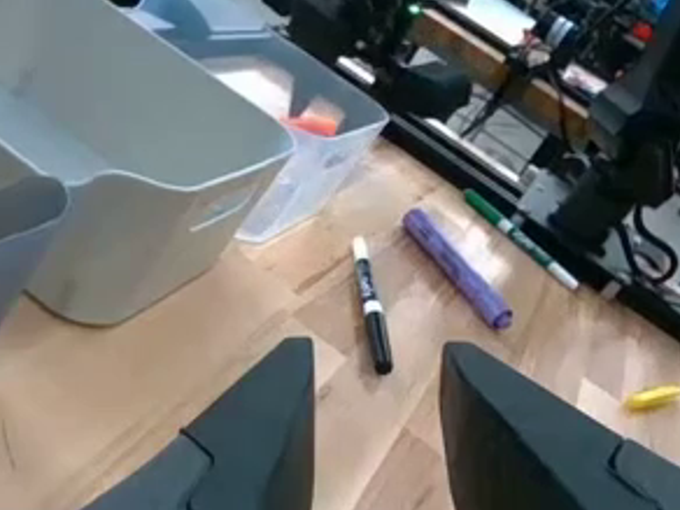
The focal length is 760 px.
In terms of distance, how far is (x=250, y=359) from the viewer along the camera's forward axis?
37.0cm

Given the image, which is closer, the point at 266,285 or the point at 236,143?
the point at 236,143

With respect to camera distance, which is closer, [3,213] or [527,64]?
[3,213]

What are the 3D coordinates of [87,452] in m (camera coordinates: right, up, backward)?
(-0.094, -0.073, -0.277)

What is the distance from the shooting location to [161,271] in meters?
0.338

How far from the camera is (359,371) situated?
1.345ft

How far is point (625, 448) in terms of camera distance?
0.243 ft

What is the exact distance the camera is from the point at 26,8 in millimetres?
426

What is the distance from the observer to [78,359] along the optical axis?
311 mm

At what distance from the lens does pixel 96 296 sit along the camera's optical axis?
0.315 m

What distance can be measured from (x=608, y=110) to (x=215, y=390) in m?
0.502

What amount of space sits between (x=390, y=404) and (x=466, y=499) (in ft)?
1.016

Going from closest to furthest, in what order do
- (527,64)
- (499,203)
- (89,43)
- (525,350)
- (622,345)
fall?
(89,43), (525,350), (622,345), (499,203), (527,64)

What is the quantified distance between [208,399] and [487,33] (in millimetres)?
1993

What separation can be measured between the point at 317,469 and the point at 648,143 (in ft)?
1.586

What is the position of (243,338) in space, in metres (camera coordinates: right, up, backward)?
(-0.049, -0.042, -0.379)

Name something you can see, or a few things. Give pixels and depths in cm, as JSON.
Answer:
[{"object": "purple marker", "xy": [459, 266], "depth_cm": 58.2}, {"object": "black-and-white marker", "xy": [366, 308], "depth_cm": 45.6}]

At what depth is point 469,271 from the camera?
0.580m
